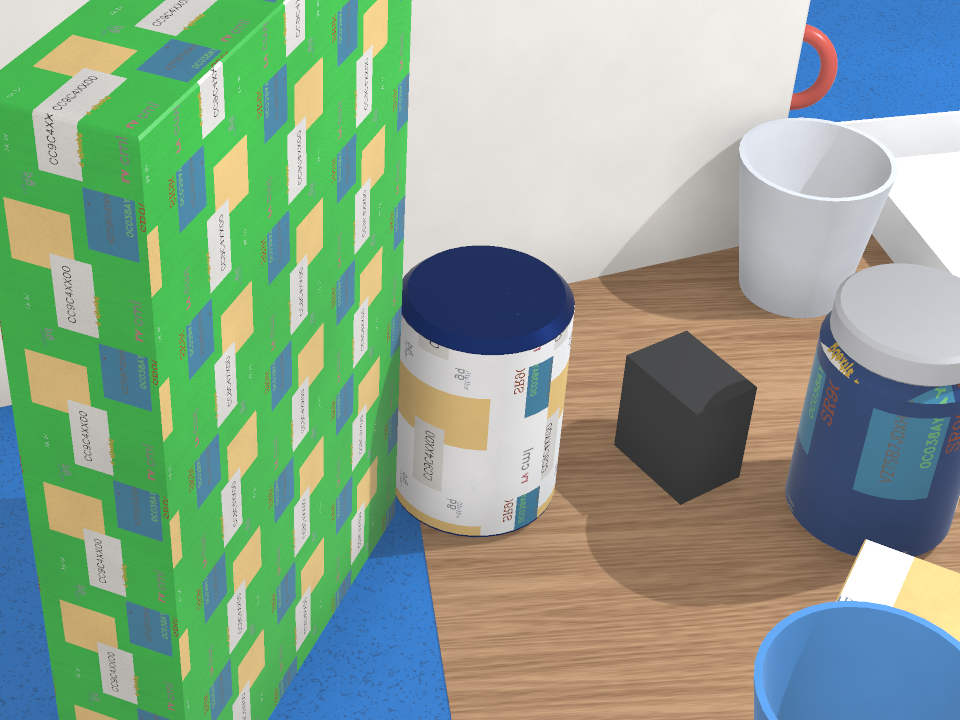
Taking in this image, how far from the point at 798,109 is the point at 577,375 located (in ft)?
0.933

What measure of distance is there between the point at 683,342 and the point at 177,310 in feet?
1.128

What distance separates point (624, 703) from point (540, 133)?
29.4 centimetres

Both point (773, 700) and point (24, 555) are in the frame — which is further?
point (24, 555)

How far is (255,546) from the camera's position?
1.971ft

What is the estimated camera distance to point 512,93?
0.816 metres

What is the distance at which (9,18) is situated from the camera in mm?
690

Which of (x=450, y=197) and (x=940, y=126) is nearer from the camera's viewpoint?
(x=450, y=197)

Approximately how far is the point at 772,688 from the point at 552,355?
16.4 cm

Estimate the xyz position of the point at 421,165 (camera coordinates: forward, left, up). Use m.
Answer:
(0.819, 0.028, 0.093)

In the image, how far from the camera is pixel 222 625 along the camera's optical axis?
0.590m

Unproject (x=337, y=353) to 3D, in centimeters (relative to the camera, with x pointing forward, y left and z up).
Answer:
(62.9, 5.2, 0.2)

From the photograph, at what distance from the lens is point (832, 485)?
733 millimetres

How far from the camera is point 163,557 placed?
53.4 cm

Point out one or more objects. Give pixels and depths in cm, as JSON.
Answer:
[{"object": "can", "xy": [481, 389], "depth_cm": 69.4}, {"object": "jar", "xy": [882, 414], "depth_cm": 69.9}]

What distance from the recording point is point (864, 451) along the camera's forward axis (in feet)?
2.339

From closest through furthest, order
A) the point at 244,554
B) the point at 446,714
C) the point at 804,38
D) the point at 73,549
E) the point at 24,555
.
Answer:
the point at 73,549, the point at 244,554, the point at 446,714, the point at 24,555, the point at 804,38

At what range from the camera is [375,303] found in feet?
2.151
